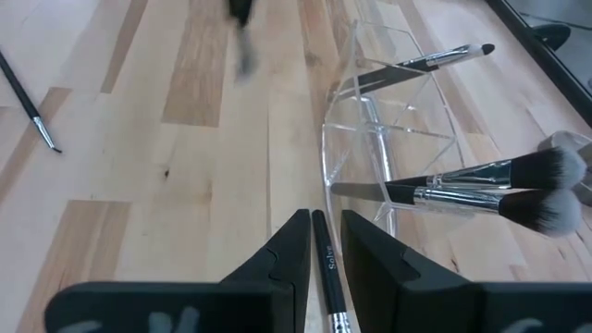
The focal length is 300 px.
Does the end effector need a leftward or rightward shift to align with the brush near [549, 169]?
right

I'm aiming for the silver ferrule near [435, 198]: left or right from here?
right

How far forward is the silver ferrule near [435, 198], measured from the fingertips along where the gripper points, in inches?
2.2 inches

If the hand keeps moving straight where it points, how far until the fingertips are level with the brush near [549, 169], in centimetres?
2.9 centimetres

